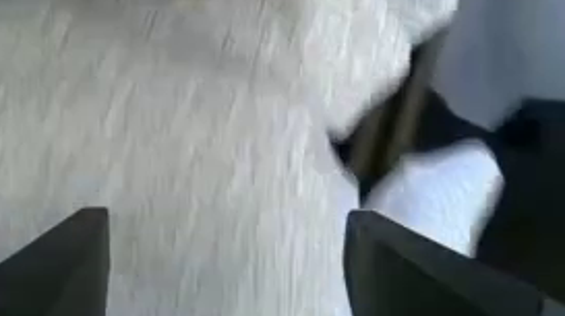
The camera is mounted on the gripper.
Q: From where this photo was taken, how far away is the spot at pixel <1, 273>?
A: roughly 7.5 cm
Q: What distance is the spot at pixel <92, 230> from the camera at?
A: roughly 9.2 cm
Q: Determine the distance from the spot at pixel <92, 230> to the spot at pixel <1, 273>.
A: roughly 1.9 cm
